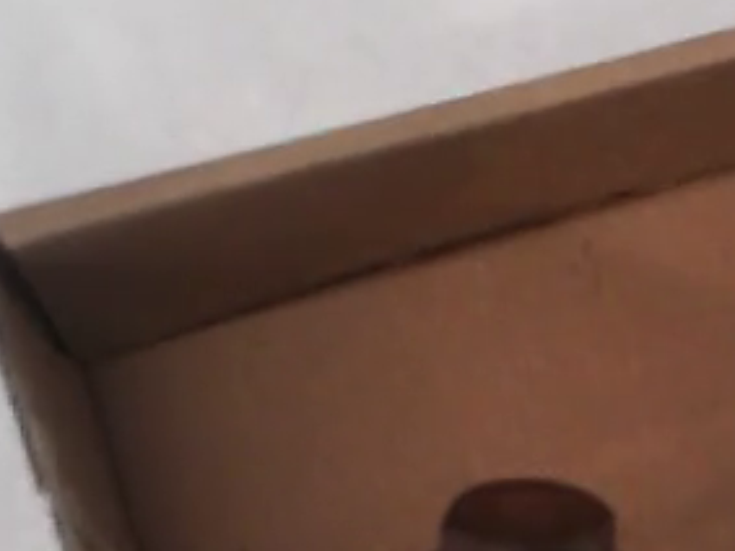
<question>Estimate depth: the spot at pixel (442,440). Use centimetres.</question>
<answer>The camera is 20.2 cm from the spot at pixel (442,440).</answer>
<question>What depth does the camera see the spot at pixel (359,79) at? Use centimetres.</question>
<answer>Roughly 22.3 cm from the viewpoint.</answer>
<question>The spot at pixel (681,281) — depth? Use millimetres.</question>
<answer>216 mm, roughly.</answer>
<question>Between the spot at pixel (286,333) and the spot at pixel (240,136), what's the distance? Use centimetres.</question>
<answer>3.5 cm</answer>
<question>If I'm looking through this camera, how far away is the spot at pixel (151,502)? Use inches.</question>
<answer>7.7 in.</answer>
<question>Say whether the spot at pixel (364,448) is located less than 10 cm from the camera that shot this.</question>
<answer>No</answer>
